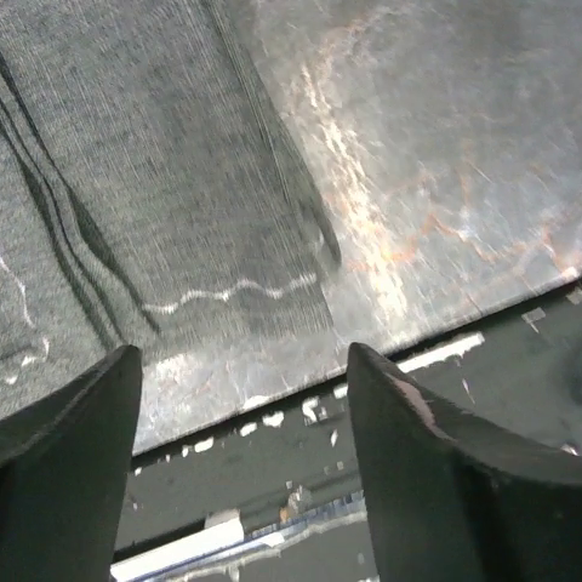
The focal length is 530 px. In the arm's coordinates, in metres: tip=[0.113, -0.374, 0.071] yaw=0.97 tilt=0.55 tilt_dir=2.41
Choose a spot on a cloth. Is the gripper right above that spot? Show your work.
Cloth: pixel (30, 152)
Going straight down, the gripper lands at: (231, 289)
Offset right in the image ≈ -0.068 m
Offset up in the image ≈ 0.054 m
Image right, in the arm's axes = (cos(yaw), sin(yaw)) = (cos(0.97), sin(0.97)) = (0.565, 0.825)
Image up, in the arm's axes = (-sin(yaw), cos(yaw)) = (-0.825, 0.565)
Move = offset right × image right + offset up × image up = -0.068 × (0.565, 0.825) + 0.054 × (-0.825, 0.565) = (-0.083, -0.026) m
Target = tip + move = (0.113, -0.374) + (-0.083, -0.026) = (0.030, -0.400) m
Length of the move = √((-0.083)² + (-0.026)²) = 0.087 m
Lined up (within 0.02 m)? 0.087 ≥ 0.02, so no
